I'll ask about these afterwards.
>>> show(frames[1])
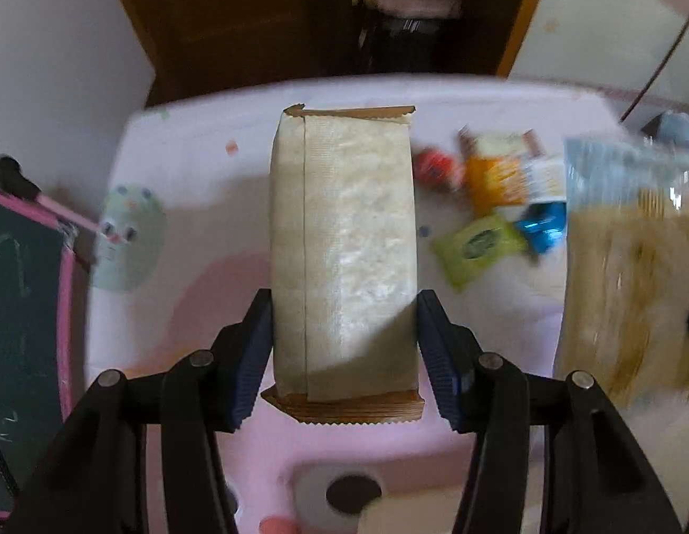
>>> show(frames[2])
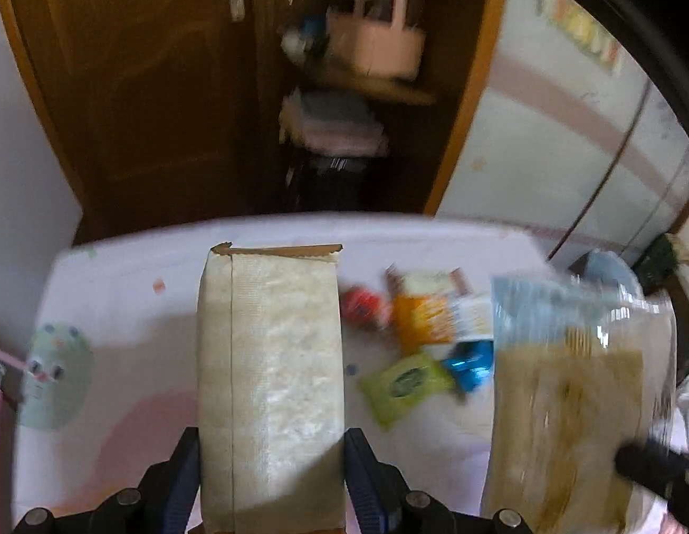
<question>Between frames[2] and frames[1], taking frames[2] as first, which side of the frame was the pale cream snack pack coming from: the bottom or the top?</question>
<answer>the bottom</answer>
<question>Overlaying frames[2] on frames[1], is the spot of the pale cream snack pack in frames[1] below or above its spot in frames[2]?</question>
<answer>above</answer>
